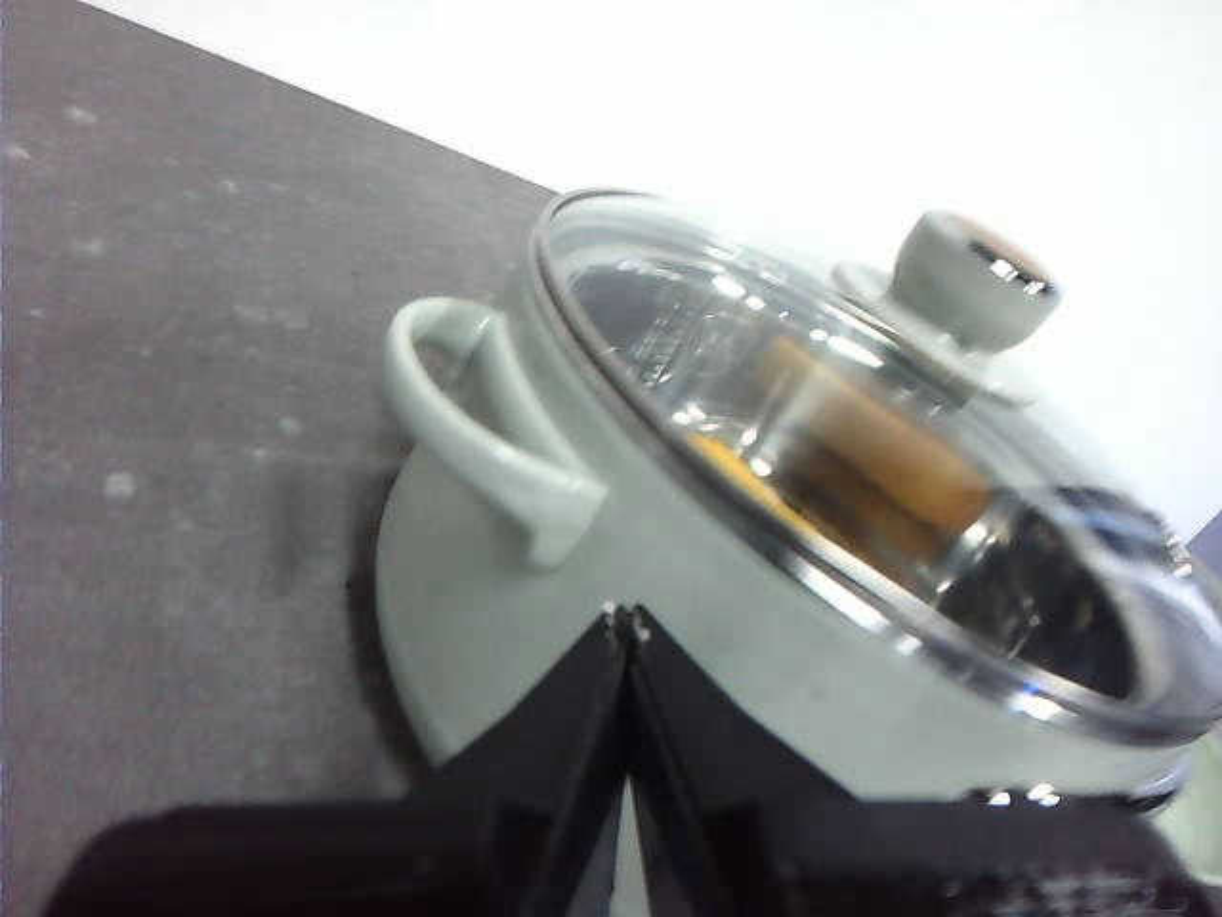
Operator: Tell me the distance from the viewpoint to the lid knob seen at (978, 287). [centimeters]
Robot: roughly 23 cm
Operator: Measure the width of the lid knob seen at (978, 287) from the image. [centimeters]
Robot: roughly 3 cm
